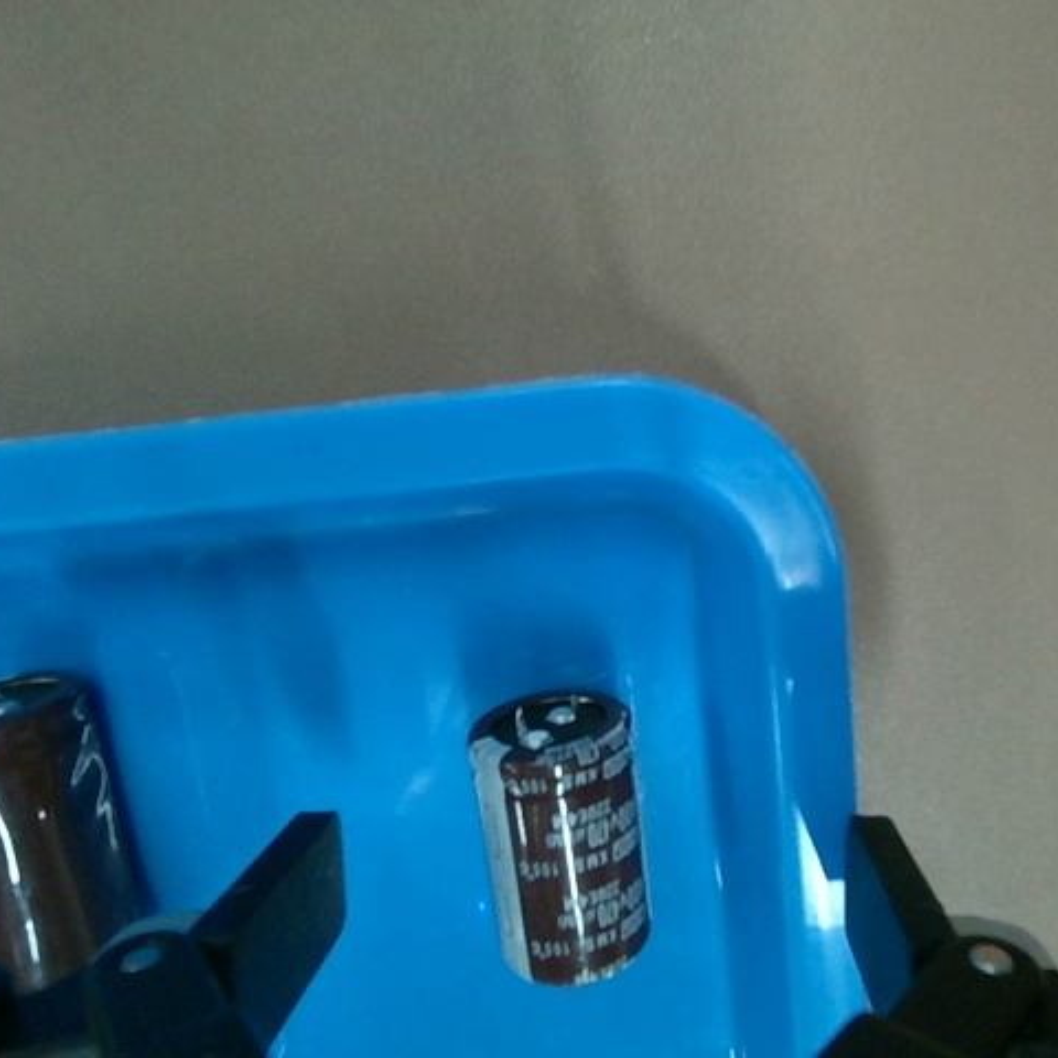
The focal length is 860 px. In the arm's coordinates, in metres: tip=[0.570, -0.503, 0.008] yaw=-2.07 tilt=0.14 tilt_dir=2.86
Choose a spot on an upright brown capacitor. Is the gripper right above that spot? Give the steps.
Upright brown capacitor: at (565, 834)
Where the gripper would land: (594, 861)
Offset right in the picture: about -0.004 m
Offset up in the picture: about 0.016 m
Picture right, in the arm's axes = (cos(yaw), sin(yaw)) = (cos(-2.07), sin(-2.07)) = (-0.479, -0.878)
Picture up, in the arm's axes = (-sin(yaw), cos(yaw)) = (0.878, -0.479)
Move = offset right * picture right + offset up * picture up = -0.004 * (-0.479, -0.878) + 0.016 * (0.878, -0.479) = (0.016, -0.004) m
Goal = tip + move = (0.570, -0.503) + (0.016, -0.004) = (0.586, -0.507) m
Distance to move = sqrt(0.016^2 + (-0.004)^2) = 0.016 m
Lined up (within 0.02 m)? 0.016 < 0.02, so yes
